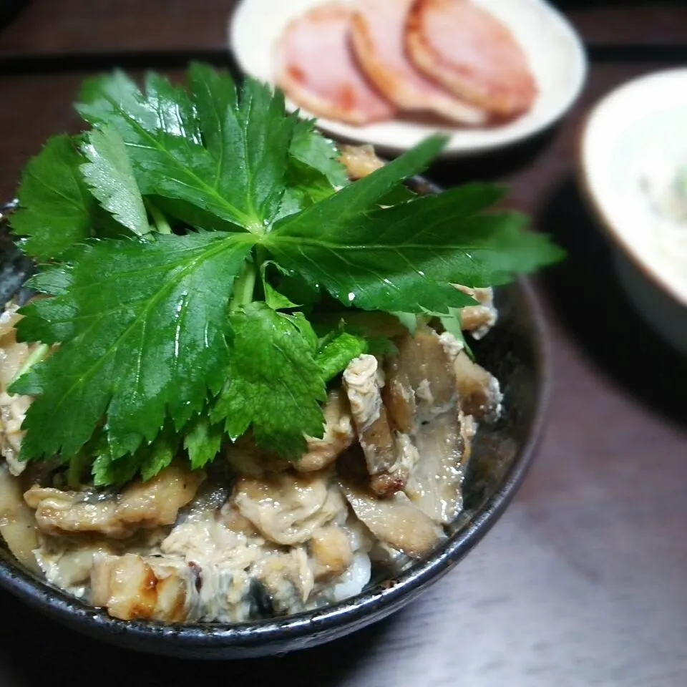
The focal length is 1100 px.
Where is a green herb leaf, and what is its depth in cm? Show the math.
Location: (408, 245)
Endpoints: (267, 245), (559, 249)
Size in pixels = √((559 − 267)² + (249 − 245)²) = 292 px
True size ≈ 5.8 cm
Distance from the camera = focal length × true size ÷ size in pixels = 1100 × 5.8 ÷ 292 = 21.8 cm
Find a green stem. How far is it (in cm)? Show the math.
Location: (244, 286)
Endpoints: (235, 309), (253, 262)
Size in pixels = √((253 − 235)² + (309 − 262)²) = 50 px
True size ≈ 1.0 cm
Distance from the camera = focal length × true size ÷ size in pixels = 1100 × 1.0 ÷ 50 = 22.0 cm
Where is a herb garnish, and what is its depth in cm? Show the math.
Location: (222, 270)
Endpoints: (20, 325), (501, 192)
Size in pixels = √((501 − 20)² + (325 − 192)²) = 499 px
True size ≈ 9.9 cm
Distance from the camera = focal length × true size ÷ size in pixels = 1100 × 9.9 ÷ 499 = 21.8 cm
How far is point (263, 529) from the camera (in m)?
0.219
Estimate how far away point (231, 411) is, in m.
0.214
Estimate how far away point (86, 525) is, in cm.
21.2
